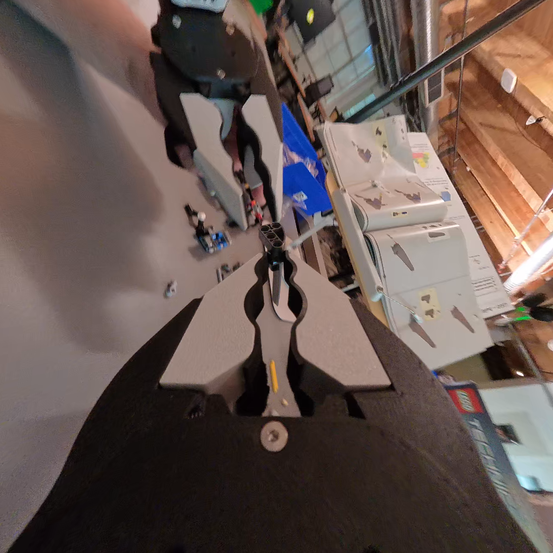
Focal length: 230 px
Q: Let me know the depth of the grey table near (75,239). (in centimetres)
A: 19.5cm
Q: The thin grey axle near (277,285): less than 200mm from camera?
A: yes
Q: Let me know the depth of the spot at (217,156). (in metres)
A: 0.169m
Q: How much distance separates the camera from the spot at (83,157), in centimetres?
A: 22.6cm
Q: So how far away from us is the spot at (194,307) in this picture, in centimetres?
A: 8.9cm
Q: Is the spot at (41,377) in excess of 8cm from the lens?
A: yes
